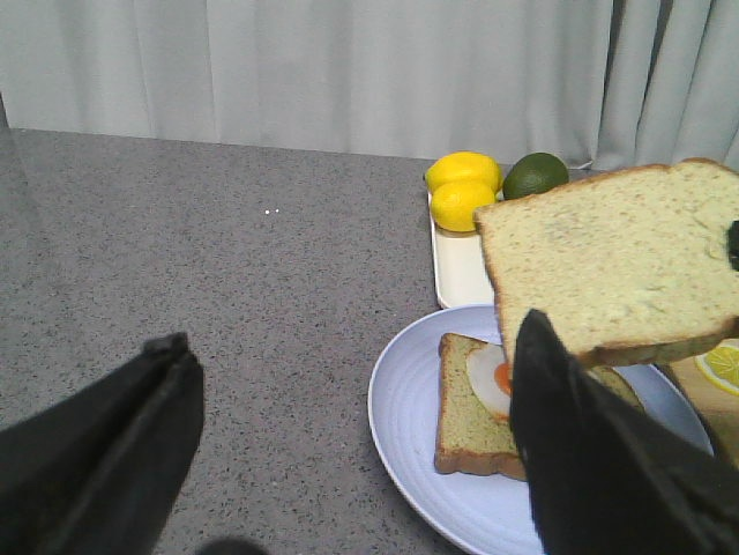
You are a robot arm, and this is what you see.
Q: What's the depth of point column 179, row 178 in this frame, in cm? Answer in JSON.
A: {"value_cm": 70.0}
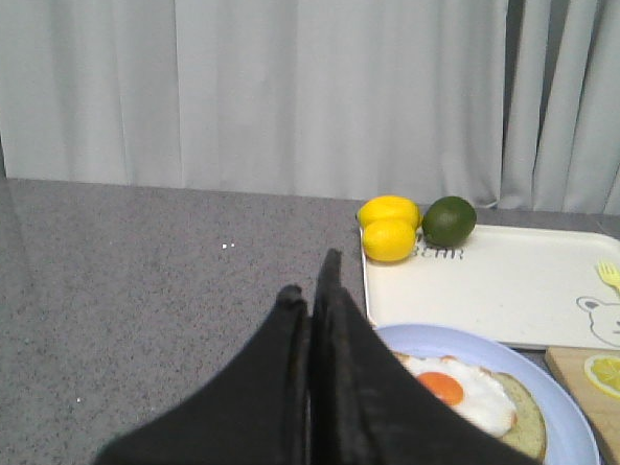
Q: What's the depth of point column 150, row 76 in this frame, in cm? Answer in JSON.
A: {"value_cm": 76.3}
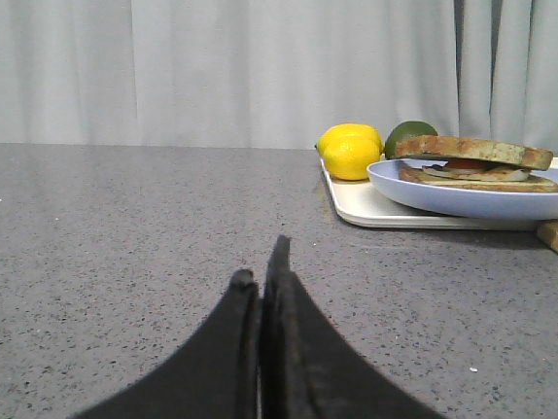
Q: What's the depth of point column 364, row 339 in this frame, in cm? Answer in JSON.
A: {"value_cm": 28.8}
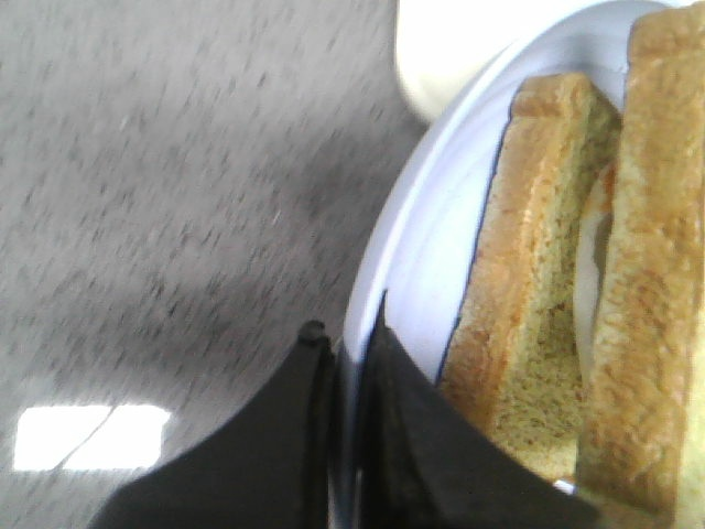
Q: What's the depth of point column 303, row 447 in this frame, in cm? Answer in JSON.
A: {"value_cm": 7.0}
